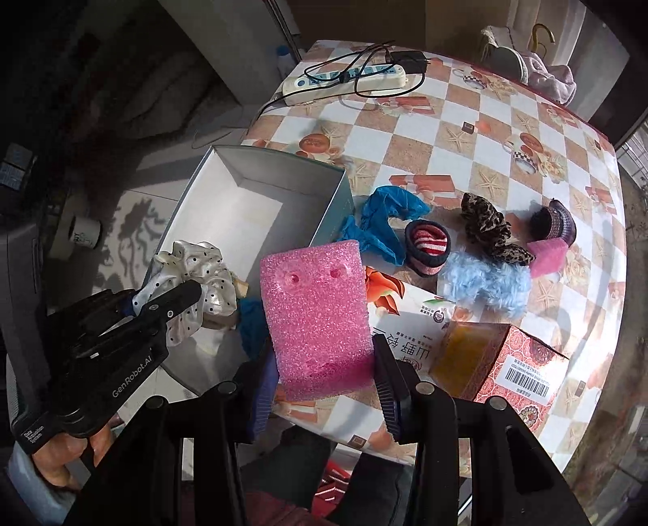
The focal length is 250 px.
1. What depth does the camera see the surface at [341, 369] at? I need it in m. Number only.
0.105
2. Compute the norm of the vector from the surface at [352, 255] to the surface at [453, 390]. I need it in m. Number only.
0.163
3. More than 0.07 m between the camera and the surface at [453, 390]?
Yep
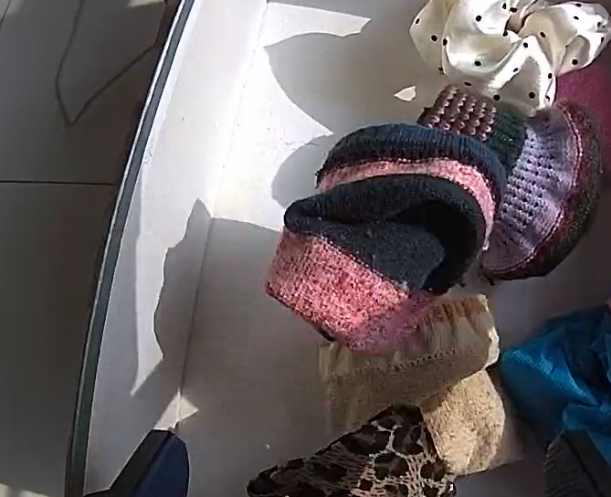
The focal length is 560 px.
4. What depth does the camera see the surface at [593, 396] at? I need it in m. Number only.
0.168
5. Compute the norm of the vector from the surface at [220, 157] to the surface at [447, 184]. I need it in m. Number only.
0.115
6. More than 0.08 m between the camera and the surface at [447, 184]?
Yep
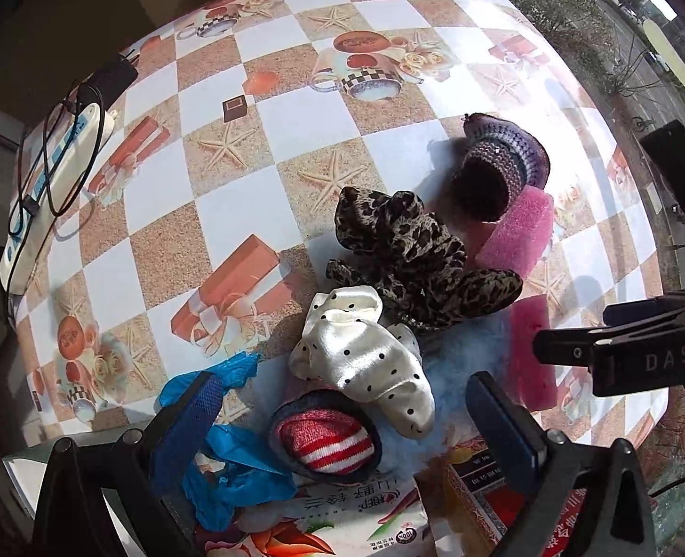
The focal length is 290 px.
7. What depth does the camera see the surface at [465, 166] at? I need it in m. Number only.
0.159
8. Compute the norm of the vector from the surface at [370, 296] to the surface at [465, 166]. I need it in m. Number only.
0.105
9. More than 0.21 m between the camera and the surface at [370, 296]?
Nope
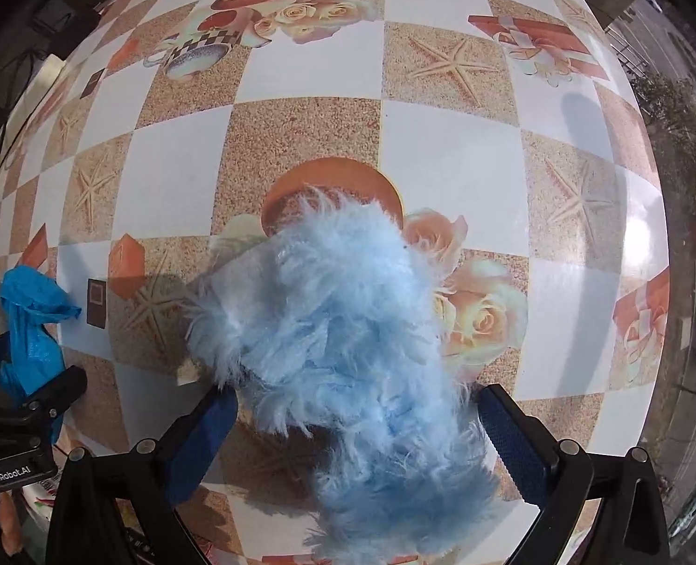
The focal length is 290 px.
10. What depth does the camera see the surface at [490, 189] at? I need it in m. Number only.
0.105
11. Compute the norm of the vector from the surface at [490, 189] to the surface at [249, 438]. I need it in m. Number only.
0.150
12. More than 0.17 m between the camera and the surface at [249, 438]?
Nope
